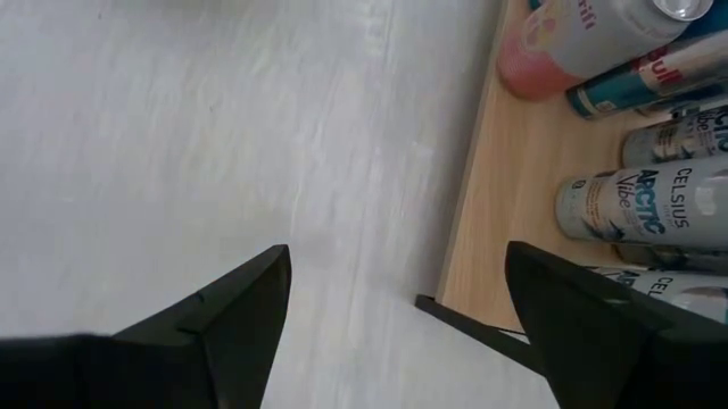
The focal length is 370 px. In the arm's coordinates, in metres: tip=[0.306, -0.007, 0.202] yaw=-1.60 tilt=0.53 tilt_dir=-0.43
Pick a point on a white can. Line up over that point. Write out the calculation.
White can: pixel (655, 205)
Spot straight below the gripper: (317, 256)
Error right in the image: about 0.198 m
Error up in the image: about 0.035 m
Image right, in the arm's axes = (cos(yaw), sin(yaw)) = (cos(-1.60), sin(-1.60)) = (-0.029, -1.000)
Image up, in the arm's axes = (-sin(yaw), cos(yaw)) = (1.000, -0.029)
Move = error right * image right + error up * image up = 0.198 * (-0.029, -1.000) + 0.035 * (1.000, -0.029) = (0.029, -0.199) m
Target = tip + move = (0.306, -0.007) + (0.029, -0.199) = (0.335, -0.206) m
Length of the move = sqrt(0.029^2 + (-0.199)^2) = 0.201 m
Lined up before the move (within 0.02 m)? 0.201 >= 0.02, so no
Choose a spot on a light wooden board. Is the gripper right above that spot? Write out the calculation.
Light wooden board: pixel (537, 147)
Spot straight below the gripper: (317, 256)
Error right in the image: about 0.184 m
Error up in the image: about 0.096 m
Image right, in the arm's axes = (cos(yaw), sin(yaw)) = (cos(-1.60), sin(-1.60)) = (-0.029, -1.000)
Image up, in the arm's axes = (-sin(yaw), cos(yaw)) = (1.000, -0.029)
Move = error right * image right + error up * image up = 0.184 * (-0.029, -1.000) + 0.096 * (1.000, -0.029) = (0.091, -0.187) m
Target = tip + move = (0.306, -0.007) + (0.091, -0.187) = (0.397, -0.194) m
Length of the move = sqrt(0.091^2 + (-0.187)^2) = 0.208 m
Lined up (within 0.02 m)? 0.208 >= 0.02, so no
